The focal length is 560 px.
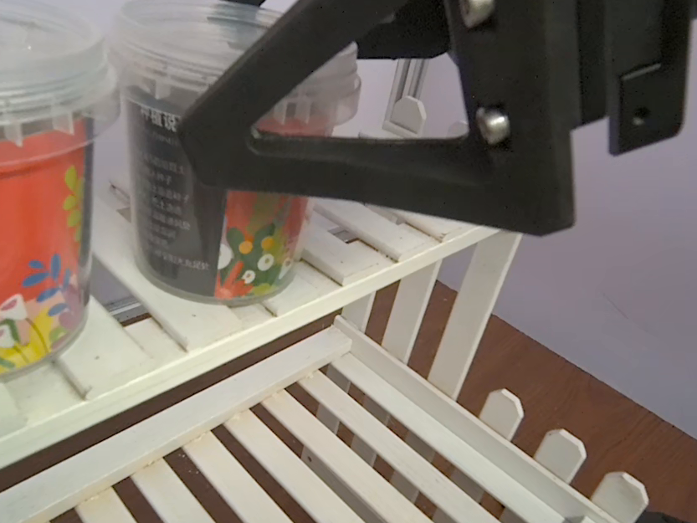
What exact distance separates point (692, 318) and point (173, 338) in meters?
0.64

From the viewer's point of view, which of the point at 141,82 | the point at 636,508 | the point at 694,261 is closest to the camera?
the point at 141,82

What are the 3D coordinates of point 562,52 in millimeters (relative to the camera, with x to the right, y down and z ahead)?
(35, -33, 101)

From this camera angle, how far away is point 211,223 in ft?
0.48

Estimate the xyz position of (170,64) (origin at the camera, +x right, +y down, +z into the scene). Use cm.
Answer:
(-4.2, -4.3, 12.9)

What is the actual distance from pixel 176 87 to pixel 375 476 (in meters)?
0.24

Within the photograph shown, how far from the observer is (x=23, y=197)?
0.337 feet

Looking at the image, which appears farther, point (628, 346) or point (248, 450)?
point (628, 346)

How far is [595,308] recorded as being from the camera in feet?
2.31

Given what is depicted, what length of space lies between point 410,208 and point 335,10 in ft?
0.13

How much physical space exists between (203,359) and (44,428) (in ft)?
0.15

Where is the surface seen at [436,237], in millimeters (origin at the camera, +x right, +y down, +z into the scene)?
(34, -8, 234)

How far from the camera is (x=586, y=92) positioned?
0.358ft

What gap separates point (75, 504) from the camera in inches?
10.04

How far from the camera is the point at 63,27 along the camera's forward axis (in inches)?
4.59

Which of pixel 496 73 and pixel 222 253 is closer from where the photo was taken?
pixel 496 73

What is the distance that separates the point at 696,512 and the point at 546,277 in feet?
0.91

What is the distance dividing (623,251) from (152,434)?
0.57 metres

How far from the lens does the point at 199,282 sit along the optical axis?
0.514ft

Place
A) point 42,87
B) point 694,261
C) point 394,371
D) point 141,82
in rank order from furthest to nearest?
point 694,261 → point 394,371 → point 141,82 → point 42,87

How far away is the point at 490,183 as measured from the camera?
11.5cm

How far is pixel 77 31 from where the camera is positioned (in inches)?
4.53
